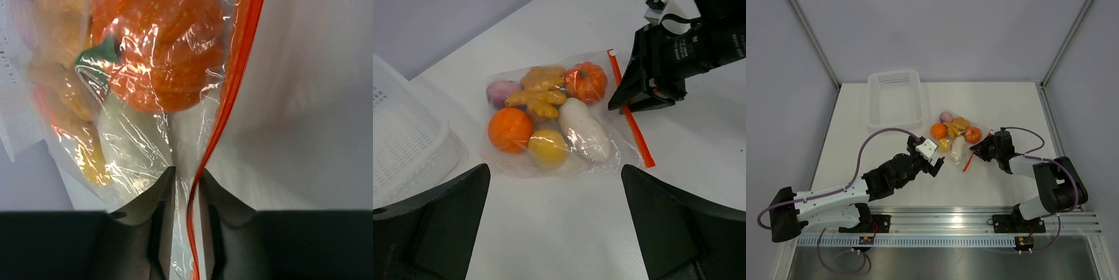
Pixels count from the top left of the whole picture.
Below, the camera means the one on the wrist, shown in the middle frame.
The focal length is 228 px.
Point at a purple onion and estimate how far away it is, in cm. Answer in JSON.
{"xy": [502, 92], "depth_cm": 39.8}
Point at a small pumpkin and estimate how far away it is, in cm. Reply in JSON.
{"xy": [585, 81], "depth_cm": 40.0}
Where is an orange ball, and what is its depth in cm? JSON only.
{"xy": [510, 130], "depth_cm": 35.1}
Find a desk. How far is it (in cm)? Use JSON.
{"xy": [566, 233], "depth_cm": 32.8}
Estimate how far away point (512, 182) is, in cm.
38.2
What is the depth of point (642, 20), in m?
0.531
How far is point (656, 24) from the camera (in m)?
0.334
